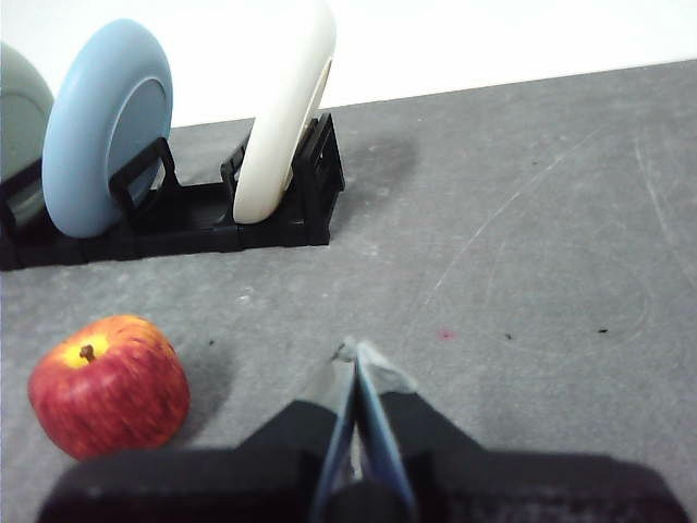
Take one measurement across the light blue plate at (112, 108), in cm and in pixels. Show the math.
True size ≈ 17.9 cm
Opposite edges: (51, 216), (156, 39)
Size in pixels = √((156 - 51)² + (216 - 39)²) = 206 px
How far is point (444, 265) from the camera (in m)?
0.365
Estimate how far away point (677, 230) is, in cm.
35.3
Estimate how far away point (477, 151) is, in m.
0.527
